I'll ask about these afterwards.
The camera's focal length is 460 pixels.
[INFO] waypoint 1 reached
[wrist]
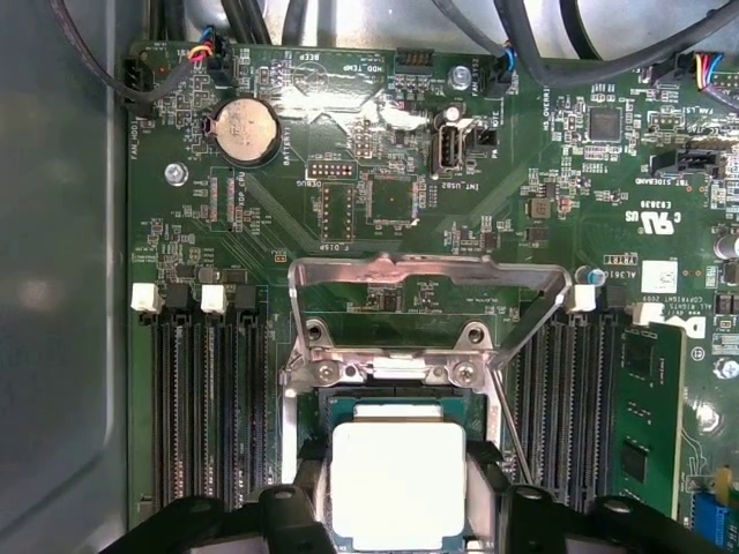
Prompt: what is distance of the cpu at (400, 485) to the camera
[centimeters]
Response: About 14.1 cm.

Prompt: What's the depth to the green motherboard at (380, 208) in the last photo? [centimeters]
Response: About 15.7 cm.

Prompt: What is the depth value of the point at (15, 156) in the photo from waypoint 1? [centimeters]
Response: About 10.5 cm.

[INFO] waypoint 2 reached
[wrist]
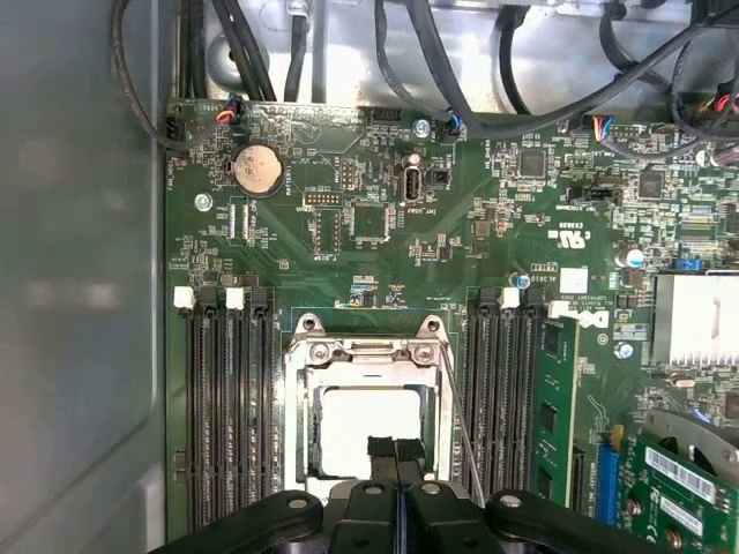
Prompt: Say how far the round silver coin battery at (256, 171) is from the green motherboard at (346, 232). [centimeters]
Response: About 4.7 cm.

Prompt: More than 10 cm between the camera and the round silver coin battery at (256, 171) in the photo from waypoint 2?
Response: Yes.

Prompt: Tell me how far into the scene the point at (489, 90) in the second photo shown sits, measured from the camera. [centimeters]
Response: About 22.0 cm.

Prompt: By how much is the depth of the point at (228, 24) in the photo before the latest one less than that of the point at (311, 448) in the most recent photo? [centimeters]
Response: 4.0 cm.

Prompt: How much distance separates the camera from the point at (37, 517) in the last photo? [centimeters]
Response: About 12.0 cm.

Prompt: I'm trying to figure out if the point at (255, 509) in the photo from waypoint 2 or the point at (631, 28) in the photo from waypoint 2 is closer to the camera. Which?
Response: The point at (255, 509) in the photo from waypoint 2.

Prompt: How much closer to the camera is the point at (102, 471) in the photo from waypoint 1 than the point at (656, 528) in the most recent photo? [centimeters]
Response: 4.2 cm.

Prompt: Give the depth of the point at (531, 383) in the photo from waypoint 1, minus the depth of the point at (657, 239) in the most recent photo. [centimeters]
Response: -5.8 cm.

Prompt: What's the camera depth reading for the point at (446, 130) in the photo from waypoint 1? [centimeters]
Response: About 14.6 cm.

